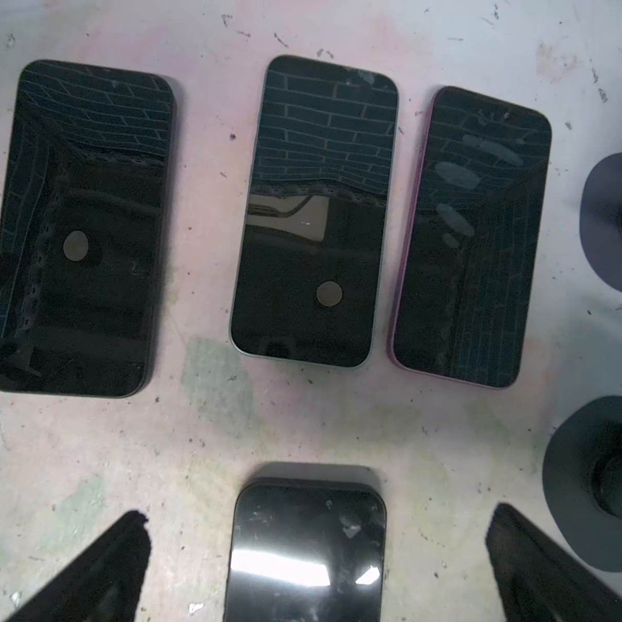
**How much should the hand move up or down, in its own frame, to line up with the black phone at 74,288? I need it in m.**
The gripper should go 0.028 m up.

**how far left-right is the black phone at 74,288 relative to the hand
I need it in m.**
Should be 0.109 m to the left.

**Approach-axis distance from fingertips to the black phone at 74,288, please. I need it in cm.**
Approx. 9.3 cm.

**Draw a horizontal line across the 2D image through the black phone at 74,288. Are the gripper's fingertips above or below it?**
In the 2D image, the gripper's fingertips are below the black phone at 74,288.

